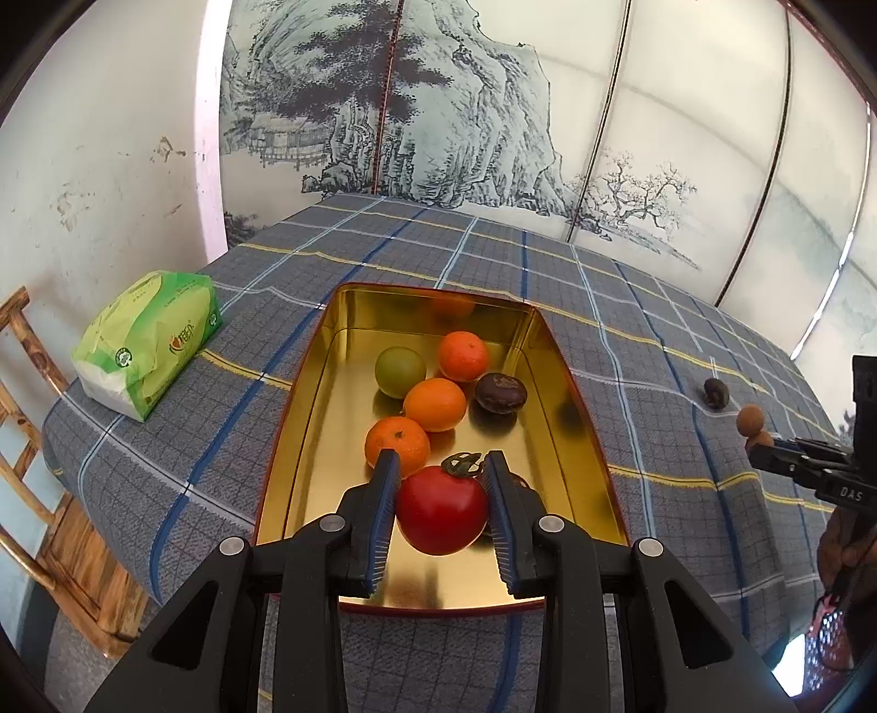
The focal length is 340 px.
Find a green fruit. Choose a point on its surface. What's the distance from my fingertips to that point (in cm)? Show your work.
Where the fingertips would meet: pixel (439, 459), depth ≈ 13.1 cm
Green fruit: pixel (399, 372), depth ≈ 23.1 cm
Forward = object depth − fingertip depth = 23.1 − 13.1 = 10.0 cm
Right of the fingertips ≈ -2.8 cm
Down from the fingertips ≈ -3.5 cm
Distance = √(forward² + right² + down²) = √(10.0² + (-2.8)² + (-3.5)²) = 11.0 cm
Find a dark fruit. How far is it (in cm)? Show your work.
Pixel: (500, 392)
Edges: (475, 385), (525, 404)
Size in the image = √((525 − 475)² + (404 − 385)²) = 53 px
Physical size ≈ 3.9 cm
Distance = focal length × physical size / size in the image = 340 × 3.9 / 53 = 25.0 cm
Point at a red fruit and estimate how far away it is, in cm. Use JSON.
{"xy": [442, 509], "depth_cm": 9.9}
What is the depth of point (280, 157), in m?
0.68
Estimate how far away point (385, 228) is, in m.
0.52
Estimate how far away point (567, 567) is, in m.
0.06
